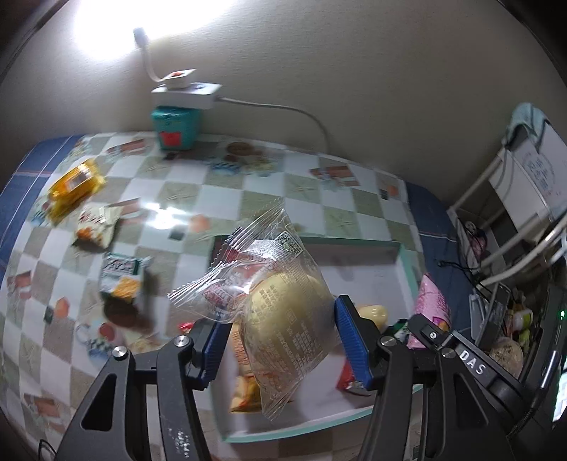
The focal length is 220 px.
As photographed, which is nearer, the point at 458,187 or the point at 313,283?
the point at 313,283

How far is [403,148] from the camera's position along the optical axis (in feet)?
1.368

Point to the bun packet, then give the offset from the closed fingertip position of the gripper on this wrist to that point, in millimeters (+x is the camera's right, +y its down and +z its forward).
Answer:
(287, 319), offset (2, -1, -38)

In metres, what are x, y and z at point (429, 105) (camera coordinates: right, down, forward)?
(0.311, -0.293, 0.311)

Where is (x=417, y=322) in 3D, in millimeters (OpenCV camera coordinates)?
(120, 70, 158)

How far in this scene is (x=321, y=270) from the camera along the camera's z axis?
292 millimetres

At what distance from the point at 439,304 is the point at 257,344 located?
18.7 cm

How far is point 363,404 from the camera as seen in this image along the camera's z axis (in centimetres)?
20.5

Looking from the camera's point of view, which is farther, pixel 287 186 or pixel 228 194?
pixel 287 186

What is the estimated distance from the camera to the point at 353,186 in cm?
40.5

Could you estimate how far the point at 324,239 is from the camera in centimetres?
28.7

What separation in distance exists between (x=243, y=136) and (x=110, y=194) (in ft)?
0.922

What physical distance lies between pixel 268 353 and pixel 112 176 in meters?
0.397

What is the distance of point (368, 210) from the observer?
1.259ft

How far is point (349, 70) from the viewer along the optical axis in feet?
0.929

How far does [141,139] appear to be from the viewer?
0.347 meters

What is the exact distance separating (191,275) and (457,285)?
0.509m

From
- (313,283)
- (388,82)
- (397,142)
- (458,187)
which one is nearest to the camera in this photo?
(313,283)
